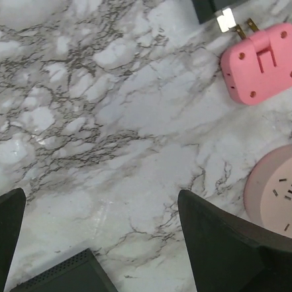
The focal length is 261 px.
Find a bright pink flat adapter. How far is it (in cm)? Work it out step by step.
Pixel: (261, 63)
Edges: (252, 21), (271, 96)
Size in pixels = √((271 - 252)² + (96 - 21)²) = 77 px
Real size ≈ 6.9 cm
Distance from the camera = focal length · real size / size in pixels = 261 · 6.9 / 77 = 23.4 cm
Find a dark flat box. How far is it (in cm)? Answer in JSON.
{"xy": [64, 291], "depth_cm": 25.9}
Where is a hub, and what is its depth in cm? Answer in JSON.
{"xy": [289, 199], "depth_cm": 24.7}
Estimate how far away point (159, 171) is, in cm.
26.3
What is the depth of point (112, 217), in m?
0.271
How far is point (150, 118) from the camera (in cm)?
25.1
